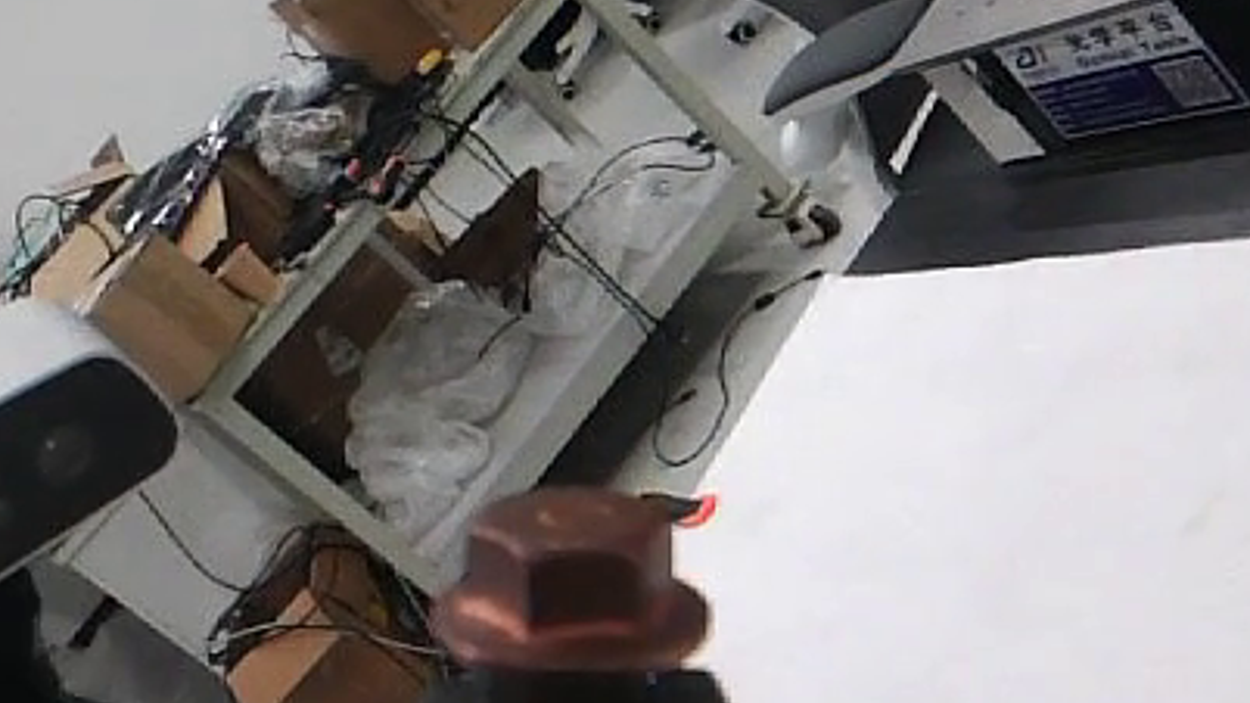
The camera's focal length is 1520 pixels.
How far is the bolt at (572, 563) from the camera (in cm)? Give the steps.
Actual span ~ 1.2 cm
Edges: (572, 493), (572, 670)
Span in pixels = 670 - 493 = 177 px
Distance = focal length * actual span / span in pixels = 1520 * 1.2 / 177 = 10.3 cm
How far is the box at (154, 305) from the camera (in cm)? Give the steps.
Actual span ~ 21.2 cm
Edges: (107, 268), (221, 359)
Span in pixels = sqrt((221 - 107)**2 + (359 - 268)**2) = 146 px
Distance = focal length * actual span / span in pixels = 1520 * 21.2 / 146 = 220.7 cm
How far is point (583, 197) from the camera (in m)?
3.039
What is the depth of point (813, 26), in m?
1.425
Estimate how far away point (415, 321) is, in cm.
284.8
